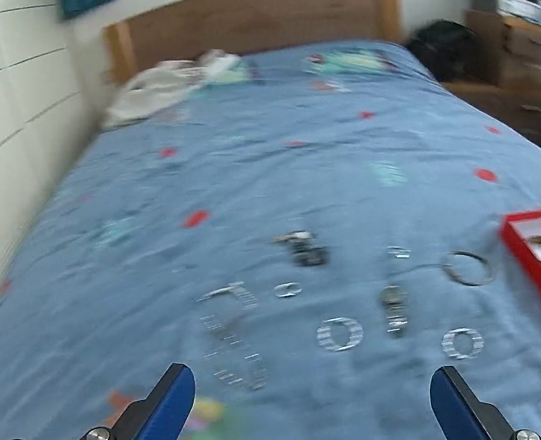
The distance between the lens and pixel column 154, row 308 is 41.8 cm.
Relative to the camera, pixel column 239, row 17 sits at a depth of 151.9 cm.
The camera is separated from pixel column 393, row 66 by 126.0 cm.
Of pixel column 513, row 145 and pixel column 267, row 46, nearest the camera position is pixel column 513, row 145.
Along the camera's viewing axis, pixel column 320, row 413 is 27.7 cm out.
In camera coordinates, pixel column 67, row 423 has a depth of 30.2 cm.
